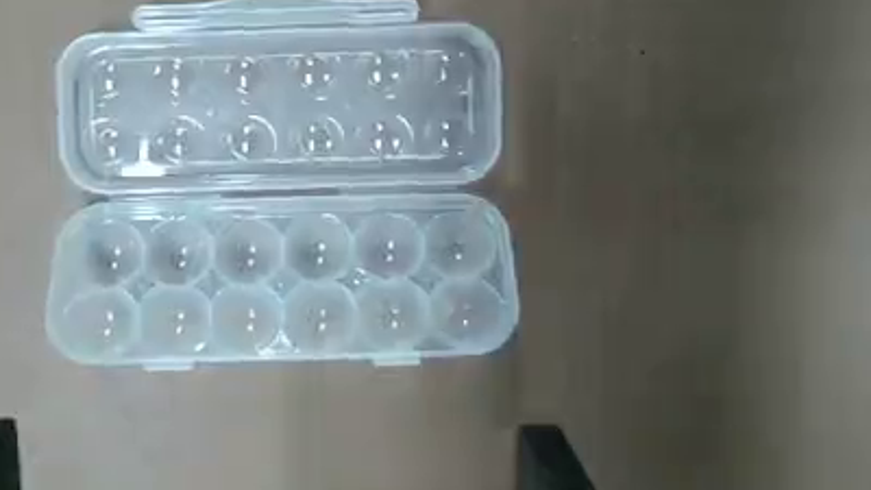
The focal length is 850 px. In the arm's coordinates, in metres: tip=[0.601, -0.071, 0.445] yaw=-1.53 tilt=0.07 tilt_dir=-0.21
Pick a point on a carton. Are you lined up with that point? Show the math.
Carton: at (281, 188)
Where the gripper would land: (305, 198)
Gap right in the picture: about -0.016 m
Gap up in the picture: about 0.007 m
Picture right, in the arm's axes = (cos(yaw), sin(yaw)) = (cos(-1.53), sin(-1.53)) = (0.041, -0.999)
Picture up, in the arm's axes = (-sin(yaw), cos(yaw)) = (0.999, 0.041)
Move = gap right * picture right + gap up * picture up = -0.016 * (0.041, -0.999) + 0.007 * (0.999, 0.041) = (0.006, 0.016) m
Goal = tip + move = (0.601, -0.071) + (0.006, 0.016) = (0.607, -0.055) m
Distance to move = sqrt(0.006^2 + 0.016^2) = 0.017 m
Lined up (within 0.02 m)? 0.017 < 0.02, so yes
